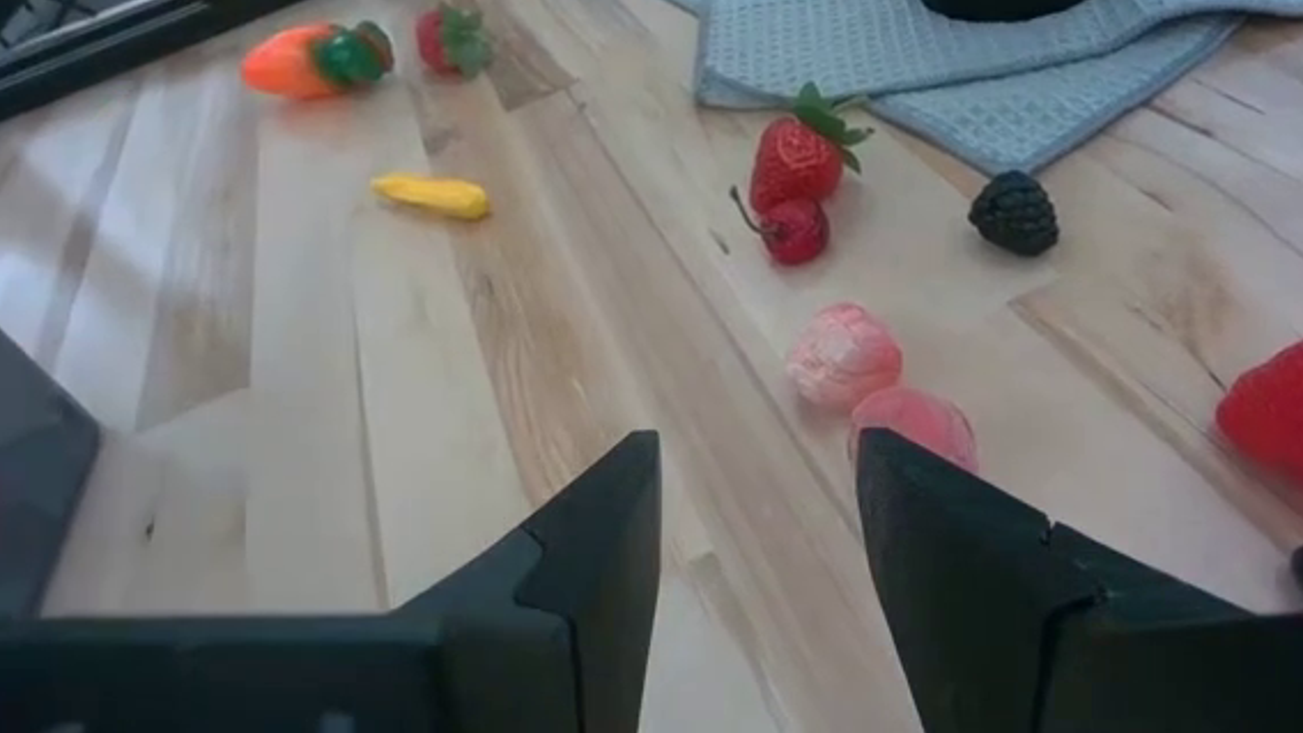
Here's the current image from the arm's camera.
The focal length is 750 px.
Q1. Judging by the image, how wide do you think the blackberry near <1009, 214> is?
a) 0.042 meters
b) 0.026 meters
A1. b) 0.026 meters

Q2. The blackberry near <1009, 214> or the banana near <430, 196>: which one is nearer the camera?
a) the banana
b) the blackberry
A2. b) the blackberry

